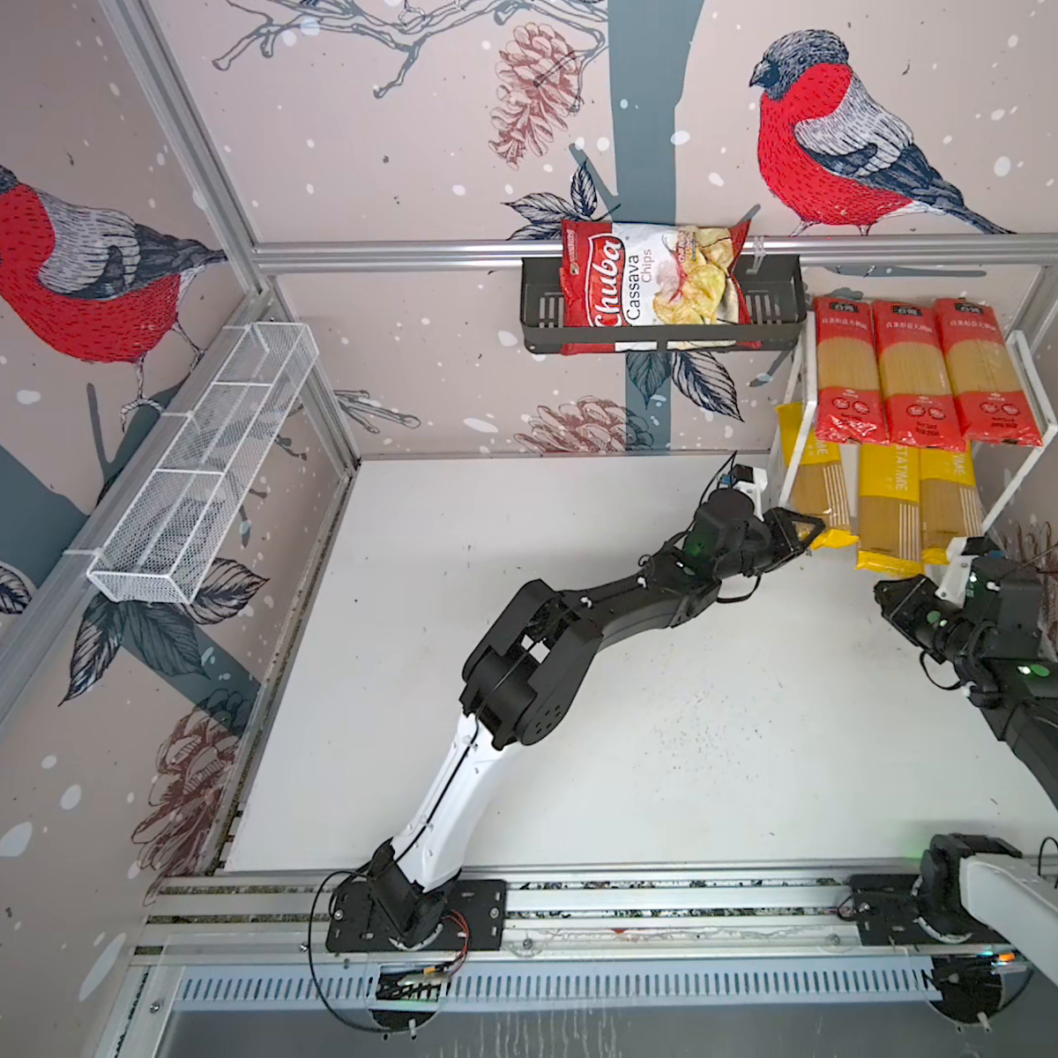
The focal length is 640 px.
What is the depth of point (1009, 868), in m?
0.613
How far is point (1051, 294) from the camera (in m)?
0.992
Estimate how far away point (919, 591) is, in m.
0.733
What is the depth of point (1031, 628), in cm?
62.0
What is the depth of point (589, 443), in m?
1.264
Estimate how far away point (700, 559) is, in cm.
77.9
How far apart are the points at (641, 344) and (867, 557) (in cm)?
42.8
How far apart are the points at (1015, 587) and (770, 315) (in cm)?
52.5
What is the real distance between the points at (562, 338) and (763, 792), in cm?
68.3
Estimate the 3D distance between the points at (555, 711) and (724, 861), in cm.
38.5
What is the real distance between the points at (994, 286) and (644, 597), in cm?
78.2
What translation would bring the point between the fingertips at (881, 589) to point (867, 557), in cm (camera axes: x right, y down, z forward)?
-1.2, -4.0, 1.6
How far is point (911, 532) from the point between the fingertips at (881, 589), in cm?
10.4
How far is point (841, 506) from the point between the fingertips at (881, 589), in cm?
12.7
